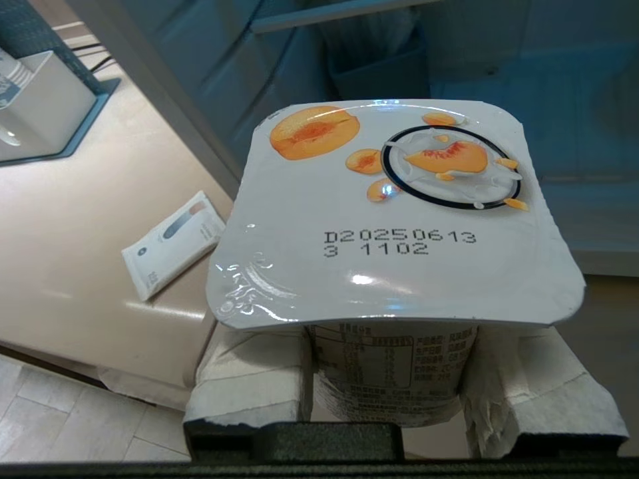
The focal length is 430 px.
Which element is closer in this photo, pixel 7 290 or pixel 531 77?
pixel 531 77

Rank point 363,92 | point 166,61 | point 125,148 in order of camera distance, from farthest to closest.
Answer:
1. point 125,148
2. point 363,92
3. point 166,61

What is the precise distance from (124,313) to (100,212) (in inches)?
7.54

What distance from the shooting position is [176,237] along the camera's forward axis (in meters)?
0.52

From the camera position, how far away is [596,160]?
32.2cm

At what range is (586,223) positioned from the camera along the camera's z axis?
0.979ft

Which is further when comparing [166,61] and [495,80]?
[495,80]

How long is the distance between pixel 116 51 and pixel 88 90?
0.63m

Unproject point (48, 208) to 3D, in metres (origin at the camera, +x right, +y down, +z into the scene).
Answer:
(-0.402, -0.046, 0.663)

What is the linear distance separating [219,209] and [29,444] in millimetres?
1656

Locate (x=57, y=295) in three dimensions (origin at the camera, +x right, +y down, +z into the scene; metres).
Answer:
(-0.318, 0.069, 0.541)

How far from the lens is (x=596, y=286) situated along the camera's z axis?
0.32 metres

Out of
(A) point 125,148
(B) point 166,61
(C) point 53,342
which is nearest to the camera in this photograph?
(B) point 166,61

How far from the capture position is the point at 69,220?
0.62 metres

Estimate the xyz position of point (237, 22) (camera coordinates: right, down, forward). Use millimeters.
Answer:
(-55, -147, 296)

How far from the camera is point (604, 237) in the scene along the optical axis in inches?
11.40

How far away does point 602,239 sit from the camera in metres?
0.29

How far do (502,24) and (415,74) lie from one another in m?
0.10

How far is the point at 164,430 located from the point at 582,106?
4.839 feet

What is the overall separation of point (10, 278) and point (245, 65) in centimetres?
49.3

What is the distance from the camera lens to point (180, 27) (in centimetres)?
25.8

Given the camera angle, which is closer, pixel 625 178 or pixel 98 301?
pixel 625 178

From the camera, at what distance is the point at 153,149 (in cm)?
65.1
